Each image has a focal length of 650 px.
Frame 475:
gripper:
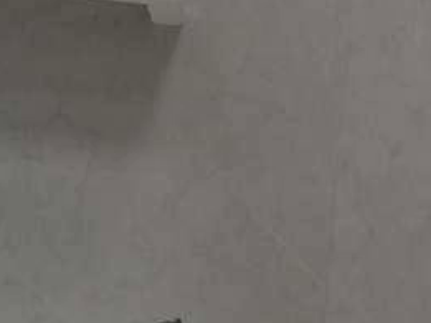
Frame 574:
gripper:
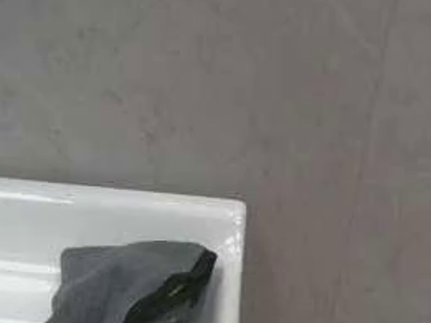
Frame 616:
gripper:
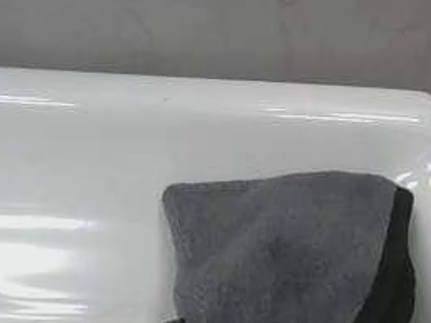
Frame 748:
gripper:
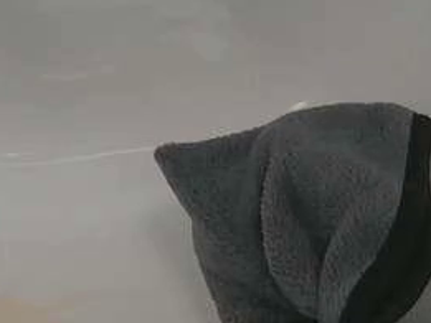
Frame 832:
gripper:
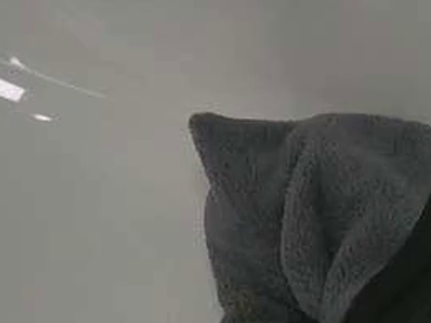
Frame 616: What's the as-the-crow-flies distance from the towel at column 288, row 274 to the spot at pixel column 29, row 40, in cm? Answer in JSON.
{"estimate_cm": 16.2}

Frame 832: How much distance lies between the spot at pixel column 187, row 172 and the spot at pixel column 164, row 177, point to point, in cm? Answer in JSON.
{"estimate_cm": 1.0}

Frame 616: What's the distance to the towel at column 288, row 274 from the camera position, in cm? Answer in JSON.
{"estimate_cm": 21.6}

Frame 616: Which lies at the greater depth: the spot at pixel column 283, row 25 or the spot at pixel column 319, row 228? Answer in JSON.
{"estimate": "spot at pixel column 283, row 25"}

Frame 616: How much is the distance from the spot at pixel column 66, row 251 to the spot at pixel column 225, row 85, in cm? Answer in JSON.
{"estimate_cm": 10.2}

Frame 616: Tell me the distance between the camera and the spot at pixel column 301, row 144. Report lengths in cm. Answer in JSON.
{"estimate_cm": 28.6}

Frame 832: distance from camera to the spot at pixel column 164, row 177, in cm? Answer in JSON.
{"estimate_cm": 27.4}

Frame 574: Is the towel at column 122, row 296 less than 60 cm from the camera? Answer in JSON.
{"estimate": true}

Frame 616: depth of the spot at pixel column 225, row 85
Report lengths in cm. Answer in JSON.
{"estimate_cm": 29.2}

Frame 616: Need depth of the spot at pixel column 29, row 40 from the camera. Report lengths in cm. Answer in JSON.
{"estimate_cm": 29.8}

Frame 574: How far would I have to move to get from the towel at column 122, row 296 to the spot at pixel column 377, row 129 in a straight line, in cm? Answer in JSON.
{"estimate_cm": 22.6}

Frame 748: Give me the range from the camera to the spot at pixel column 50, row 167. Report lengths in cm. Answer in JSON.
{"estimate_cm": 32.9}

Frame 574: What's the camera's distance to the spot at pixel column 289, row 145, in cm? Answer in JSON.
{"estimate_cm": 48.2}

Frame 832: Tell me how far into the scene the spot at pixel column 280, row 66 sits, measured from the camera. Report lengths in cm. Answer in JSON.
{"estimate_cm": 25.2}

